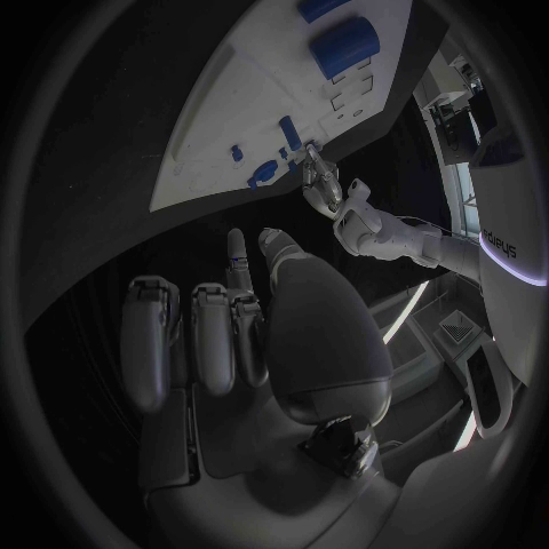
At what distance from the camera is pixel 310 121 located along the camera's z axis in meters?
0.21

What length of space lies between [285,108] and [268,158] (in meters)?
0.15

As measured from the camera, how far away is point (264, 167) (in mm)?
304

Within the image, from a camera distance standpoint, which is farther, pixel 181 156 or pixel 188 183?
pixel 188 183

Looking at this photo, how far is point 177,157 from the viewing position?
0.13 m

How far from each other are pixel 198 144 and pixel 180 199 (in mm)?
129

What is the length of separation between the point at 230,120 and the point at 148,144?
87 mm

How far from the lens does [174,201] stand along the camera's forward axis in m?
0.22

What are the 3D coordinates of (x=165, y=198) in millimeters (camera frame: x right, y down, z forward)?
(-165, -94, 196)

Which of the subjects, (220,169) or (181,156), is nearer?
(181,156)

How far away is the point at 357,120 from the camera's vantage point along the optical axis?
25.7cm

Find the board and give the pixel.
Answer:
(264, 80)

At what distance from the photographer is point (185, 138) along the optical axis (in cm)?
11.2

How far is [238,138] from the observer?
6.28 inches

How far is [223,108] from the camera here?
104mm

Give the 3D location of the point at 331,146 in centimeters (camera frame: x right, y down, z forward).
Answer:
(19.2, -32.2, 40.4)

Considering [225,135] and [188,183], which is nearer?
[225,135]

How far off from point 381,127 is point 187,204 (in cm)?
65.2
